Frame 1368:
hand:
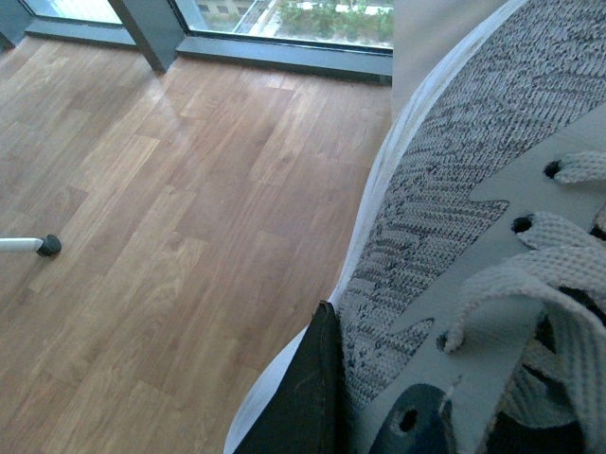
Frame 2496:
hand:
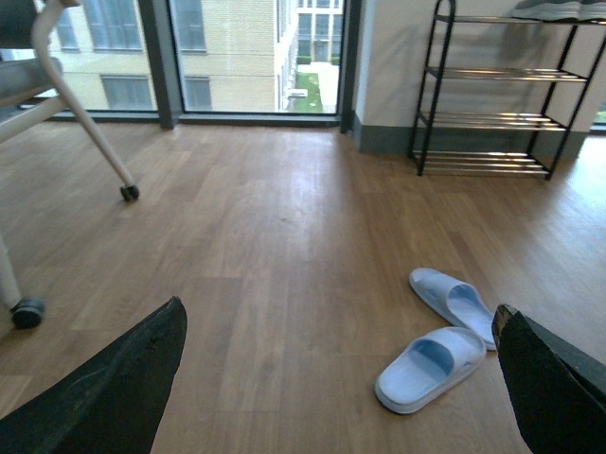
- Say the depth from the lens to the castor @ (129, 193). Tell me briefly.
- The castor @ (129, 193) sits about 1176 millimetres away.
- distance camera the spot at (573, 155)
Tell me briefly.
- I'd estimate 1541 millimetres.
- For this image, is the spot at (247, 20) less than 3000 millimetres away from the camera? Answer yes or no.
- Yes.
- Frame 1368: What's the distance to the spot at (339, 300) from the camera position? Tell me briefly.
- About 98 millimetres from the camera.
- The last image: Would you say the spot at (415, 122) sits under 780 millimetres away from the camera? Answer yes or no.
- No.
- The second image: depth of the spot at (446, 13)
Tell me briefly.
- About 1289 millimetres.
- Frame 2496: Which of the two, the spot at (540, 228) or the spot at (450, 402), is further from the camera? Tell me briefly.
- That's the spot at (540, 228).
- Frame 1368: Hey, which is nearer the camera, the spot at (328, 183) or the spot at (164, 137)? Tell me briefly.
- The spot at (328, 183) is nearer the lens.
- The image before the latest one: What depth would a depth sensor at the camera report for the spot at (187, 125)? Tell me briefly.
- The camera is 1102 millimetres from the spot at (187, 125).
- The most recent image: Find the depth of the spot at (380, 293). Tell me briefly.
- Roughly 824 millimetres from the viewpoint.
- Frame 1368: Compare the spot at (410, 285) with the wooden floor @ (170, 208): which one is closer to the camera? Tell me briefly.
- It looks like the spot at (410, 285) is nearer.
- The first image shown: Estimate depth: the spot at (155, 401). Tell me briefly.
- Roughly 715 millimetres.
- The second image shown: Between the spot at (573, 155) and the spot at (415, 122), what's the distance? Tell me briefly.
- Estimated: 689 millimetres.
